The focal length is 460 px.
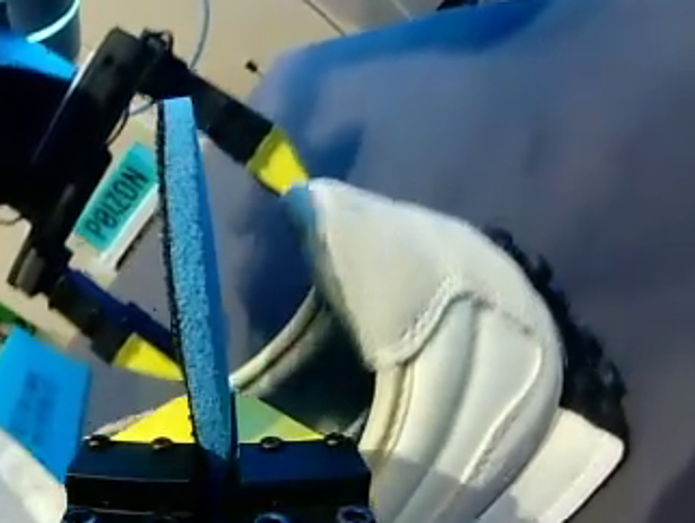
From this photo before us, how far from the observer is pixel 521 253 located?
20.4 cm

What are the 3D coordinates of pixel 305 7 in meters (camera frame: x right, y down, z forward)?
(-0.137, -1.147, 1.854)

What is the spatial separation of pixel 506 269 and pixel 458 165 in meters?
0.177

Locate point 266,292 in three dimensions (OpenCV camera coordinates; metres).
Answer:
(-0.065, 0.025, 0.365)

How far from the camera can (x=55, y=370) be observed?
1.803 ft

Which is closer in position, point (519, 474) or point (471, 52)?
point (519, 474)

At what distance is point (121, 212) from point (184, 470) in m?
1.687

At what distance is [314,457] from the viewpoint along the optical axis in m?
0.083

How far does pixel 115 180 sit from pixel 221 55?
0.761m

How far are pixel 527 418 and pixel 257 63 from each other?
2050 mm

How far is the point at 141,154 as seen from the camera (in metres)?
1.574

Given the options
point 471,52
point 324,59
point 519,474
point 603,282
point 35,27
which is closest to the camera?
point 519,474

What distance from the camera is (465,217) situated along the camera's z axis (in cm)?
24.6

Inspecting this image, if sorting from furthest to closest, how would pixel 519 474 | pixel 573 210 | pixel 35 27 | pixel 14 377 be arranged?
pixel 14 377 → pixel 35 27 → pixel 573 210 → pixel 519 474

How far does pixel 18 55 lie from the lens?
0.123m

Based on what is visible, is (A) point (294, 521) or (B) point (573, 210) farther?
(B) point (573, 210)

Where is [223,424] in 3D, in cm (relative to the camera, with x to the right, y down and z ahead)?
(-2.4, 3.4, 8.8)

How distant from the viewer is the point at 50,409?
1.567 ft

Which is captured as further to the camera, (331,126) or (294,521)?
(331,126)

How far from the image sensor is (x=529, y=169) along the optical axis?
22.5 cm

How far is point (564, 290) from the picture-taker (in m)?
0.176

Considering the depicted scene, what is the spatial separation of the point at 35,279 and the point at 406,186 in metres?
0.230

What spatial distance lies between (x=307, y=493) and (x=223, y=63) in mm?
2046
